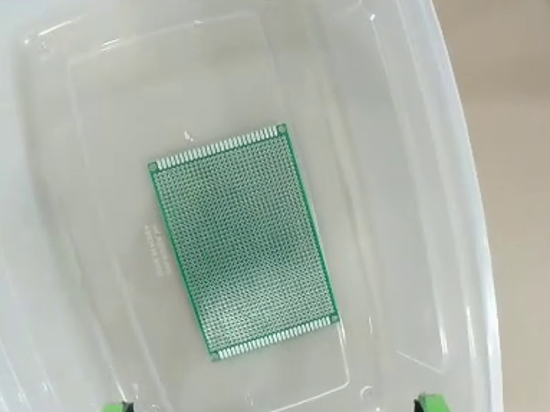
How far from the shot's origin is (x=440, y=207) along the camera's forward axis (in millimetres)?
217

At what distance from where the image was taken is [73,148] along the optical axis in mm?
271

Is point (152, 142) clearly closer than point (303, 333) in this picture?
Yes

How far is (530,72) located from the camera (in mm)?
311

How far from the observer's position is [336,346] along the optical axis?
305mm

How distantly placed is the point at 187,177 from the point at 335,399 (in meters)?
0.164

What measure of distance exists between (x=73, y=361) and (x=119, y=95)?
155mm

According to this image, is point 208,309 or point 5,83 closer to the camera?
point 5,83

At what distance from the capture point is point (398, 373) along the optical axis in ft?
1.028

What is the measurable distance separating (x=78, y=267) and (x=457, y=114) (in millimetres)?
212

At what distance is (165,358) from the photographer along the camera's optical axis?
290 millimetres

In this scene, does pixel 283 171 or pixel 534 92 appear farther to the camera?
pixel 534 92

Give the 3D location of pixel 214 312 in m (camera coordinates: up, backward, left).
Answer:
(-0.060, -0.291, 0.035)

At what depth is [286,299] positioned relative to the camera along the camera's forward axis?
0.972ft

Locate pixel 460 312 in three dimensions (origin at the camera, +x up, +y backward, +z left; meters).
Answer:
(-0.047, -0.222, -0.084)

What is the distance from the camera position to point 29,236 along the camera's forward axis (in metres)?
0.261

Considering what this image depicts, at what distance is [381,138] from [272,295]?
0.363 ft

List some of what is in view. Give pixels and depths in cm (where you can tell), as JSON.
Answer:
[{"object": "clear plastic tub", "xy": [447, 260]}, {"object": "green PCB", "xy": [241, 240], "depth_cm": 28.9}]
